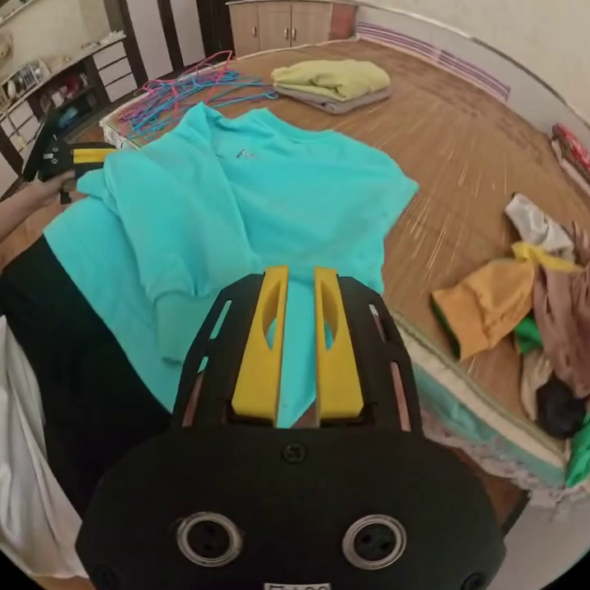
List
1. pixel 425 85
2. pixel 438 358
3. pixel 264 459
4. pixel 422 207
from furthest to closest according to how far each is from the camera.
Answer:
pixel 425 85 → pixel 422 207 → pixel 438 358 → pixel 264 459

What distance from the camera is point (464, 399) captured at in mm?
264

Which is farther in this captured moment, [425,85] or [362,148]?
[425,85]

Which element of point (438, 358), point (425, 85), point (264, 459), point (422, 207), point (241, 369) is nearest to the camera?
point (264, 459)

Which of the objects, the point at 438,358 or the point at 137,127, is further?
the point at 137,127

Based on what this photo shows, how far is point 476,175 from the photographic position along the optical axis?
17.15 inches

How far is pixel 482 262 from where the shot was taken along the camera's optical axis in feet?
1.097

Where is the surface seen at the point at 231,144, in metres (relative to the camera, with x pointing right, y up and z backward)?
(-0.124, 0.287, -0.377)

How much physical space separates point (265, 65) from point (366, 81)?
0.533 metres

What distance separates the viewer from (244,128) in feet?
1.250

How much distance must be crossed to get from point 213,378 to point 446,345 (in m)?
0.319

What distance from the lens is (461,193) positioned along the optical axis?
15.73 inches

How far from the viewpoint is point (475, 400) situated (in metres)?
0.263

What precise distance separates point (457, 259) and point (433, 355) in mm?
172

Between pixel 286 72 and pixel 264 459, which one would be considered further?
pixel 286 72

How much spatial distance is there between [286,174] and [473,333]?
37.6cm

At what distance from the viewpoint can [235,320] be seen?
86mm

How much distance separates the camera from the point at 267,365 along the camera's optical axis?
0.074m

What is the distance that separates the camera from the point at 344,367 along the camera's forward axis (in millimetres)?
73

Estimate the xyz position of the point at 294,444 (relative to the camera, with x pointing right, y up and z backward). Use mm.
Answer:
(0, -36, -50)

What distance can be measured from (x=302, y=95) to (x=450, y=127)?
0.498 meters

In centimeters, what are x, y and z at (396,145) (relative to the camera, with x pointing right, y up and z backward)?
(24.3, 34.4, -44.1)
